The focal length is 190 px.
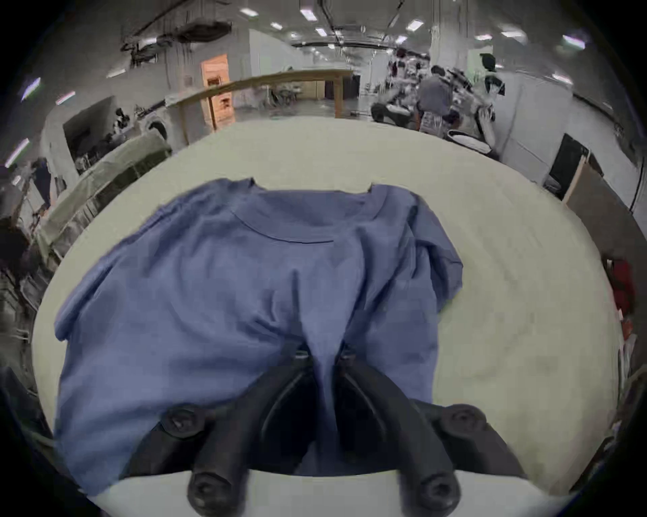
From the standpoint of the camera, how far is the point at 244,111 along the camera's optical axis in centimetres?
476.1

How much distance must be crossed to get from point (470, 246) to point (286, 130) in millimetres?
573

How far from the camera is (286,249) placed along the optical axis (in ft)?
0.601

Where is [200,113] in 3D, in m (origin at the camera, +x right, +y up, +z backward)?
(-1.475, 1.739, -1.528)

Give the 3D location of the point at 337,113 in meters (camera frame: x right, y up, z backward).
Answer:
(0.105, 1.148, -1.224)

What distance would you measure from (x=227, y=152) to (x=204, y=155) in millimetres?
84

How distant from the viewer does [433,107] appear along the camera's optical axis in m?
1.745

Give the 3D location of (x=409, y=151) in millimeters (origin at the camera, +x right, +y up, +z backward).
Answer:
(205, 255, -380)

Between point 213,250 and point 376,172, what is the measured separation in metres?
0.262

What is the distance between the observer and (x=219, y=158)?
1.173 ft

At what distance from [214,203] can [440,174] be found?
39.0 cm

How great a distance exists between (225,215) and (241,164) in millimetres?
168

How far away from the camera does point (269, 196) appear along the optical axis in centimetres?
22.7

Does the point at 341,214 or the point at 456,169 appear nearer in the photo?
the point at 341,214

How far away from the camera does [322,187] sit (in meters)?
0.243

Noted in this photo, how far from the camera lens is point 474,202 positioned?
244 millimetres

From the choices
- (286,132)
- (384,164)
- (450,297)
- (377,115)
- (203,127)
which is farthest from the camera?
(377,115)

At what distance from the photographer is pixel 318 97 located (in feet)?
17.167

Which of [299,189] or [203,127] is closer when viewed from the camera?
[299,189]

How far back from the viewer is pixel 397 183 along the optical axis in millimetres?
259

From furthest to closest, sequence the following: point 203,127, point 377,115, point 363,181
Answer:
point 377,115, point 203,127, point 363,181

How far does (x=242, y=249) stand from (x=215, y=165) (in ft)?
0.911

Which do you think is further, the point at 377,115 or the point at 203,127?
the point at 377,115
